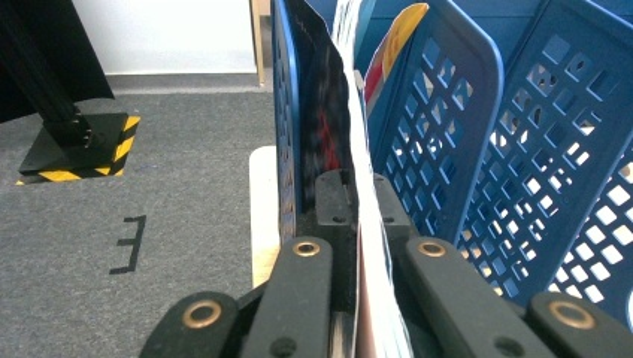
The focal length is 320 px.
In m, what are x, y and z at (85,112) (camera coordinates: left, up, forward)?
(1.002, 0.287, 1.398)

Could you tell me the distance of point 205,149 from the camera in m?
1.306

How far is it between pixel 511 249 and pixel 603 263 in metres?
0.084

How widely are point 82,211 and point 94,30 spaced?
0.777 metres

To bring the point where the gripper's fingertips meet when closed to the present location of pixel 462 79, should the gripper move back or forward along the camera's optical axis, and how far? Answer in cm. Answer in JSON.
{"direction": "forward", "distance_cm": 4.5}

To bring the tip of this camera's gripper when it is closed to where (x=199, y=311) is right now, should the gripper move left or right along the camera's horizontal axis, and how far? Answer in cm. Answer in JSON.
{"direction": "left", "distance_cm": 3.2}

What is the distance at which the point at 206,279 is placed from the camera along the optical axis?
96.8 centimetres

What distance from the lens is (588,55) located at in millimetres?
173

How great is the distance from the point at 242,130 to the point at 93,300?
0.801 m

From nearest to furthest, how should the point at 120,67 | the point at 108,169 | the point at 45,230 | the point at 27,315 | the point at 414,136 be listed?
the point at 414,136, the point at 27,315, the point at 45,230, the point at 108,169, the point at 120,67

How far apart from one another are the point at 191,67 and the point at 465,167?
1.591 meters

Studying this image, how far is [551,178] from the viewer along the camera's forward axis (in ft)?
0.676

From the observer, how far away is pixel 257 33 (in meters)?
1.419

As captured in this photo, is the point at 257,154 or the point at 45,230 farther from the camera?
the point at 45,230

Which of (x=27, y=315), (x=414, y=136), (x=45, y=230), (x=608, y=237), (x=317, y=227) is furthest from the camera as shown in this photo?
(x=45, y=230)

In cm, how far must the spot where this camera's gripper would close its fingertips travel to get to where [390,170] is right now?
14.5

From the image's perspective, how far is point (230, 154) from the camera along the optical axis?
1.300 meters

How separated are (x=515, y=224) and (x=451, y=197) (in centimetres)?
11.5

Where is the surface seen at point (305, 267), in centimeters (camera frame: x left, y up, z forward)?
(0.2, -1.9, 6.7)

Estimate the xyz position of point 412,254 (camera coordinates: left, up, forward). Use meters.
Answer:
(-0.021, -0.017, 0.071)

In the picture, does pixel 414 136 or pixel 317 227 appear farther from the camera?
pixel 414 136

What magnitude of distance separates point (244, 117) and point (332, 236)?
1.436 meters

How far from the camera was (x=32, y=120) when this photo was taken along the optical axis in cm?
134.3

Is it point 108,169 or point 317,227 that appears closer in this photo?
point 317,227

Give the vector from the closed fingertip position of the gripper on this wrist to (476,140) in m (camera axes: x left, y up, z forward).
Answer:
(-0.062, 0.024, 0.033)

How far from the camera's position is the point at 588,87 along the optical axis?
17.6 centimetres

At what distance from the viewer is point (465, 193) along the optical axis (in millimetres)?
158
